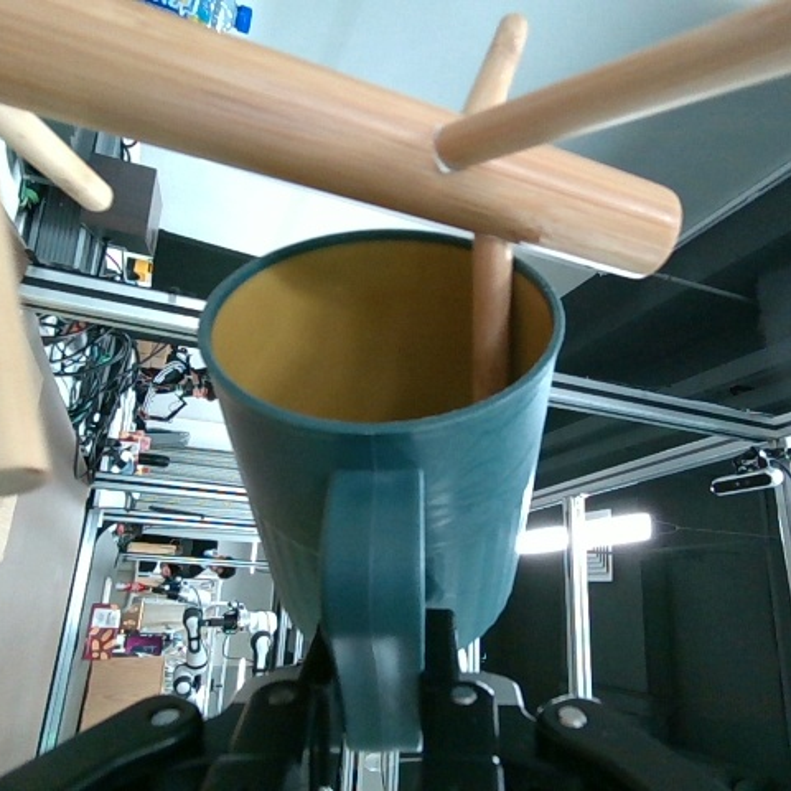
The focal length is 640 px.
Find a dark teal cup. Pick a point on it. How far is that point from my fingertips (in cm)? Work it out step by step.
Where the fingertips would meet: pixel (386, 644), depth ≈ 16.4 cm
Dark teal cup: pixel (386, 482), depth ≈ 11.5 cm
Forward = object depth − fingertip depth = 11.5 − 16.4 = -4.9 cm
Right of the fingertips ≈ 0.3 cm
Down from the fingertips ≈ -4.8 cm
Distance = √(forward² + right² + down²) = √((-4.9)² + 0.3² + (-4.8)²) = 6.9 cm
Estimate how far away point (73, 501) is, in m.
1.43
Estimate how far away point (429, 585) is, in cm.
14.2
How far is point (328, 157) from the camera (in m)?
0.13
